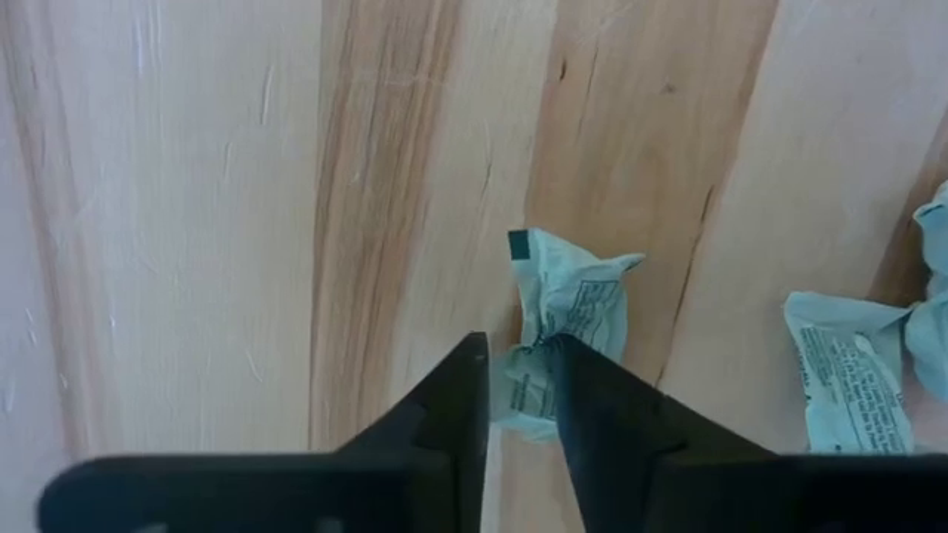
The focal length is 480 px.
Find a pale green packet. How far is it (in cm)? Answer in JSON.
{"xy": [845, 330], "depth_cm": 11.1}
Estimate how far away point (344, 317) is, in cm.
10.5
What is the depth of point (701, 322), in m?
0.112
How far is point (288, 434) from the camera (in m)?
0.114
